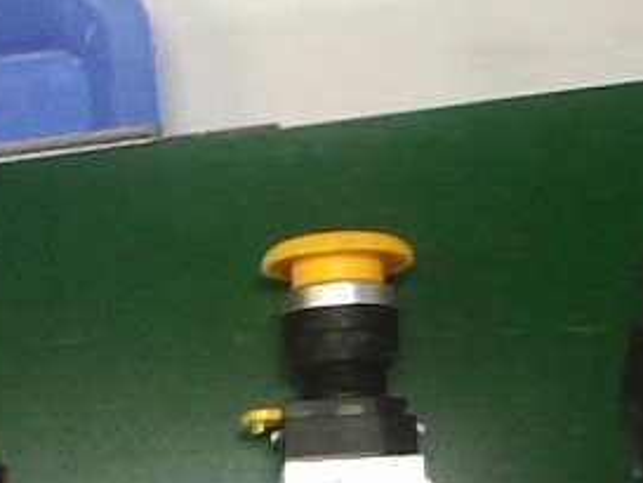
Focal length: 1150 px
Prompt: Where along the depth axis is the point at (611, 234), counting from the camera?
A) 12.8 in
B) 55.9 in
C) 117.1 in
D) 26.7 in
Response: A) 12.8 in

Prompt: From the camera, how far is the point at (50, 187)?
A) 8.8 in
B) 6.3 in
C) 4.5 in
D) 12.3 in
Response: D) 12.3 in

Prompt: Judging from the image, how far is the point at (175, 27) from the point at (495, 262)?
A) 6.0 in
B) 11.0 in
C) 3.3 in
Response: A) 6.0 in

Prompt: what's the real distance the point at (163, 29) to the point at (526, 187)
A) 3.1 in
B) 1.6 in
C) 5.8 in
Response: C) 5.8 in

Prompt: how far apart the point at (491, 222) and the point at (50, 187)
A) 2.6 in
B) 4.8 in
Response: B) 4.8 in

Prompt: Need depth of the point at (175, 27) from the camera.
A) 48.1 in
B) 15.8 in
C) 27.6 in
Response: B) 15.8 in

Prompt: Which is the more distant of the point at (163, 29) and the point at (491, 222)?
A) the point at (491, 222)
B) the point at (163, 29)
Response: B) the point at (163, 29)

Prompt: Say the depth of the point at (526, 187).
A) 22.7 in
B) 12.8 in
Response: B) 12.8 in

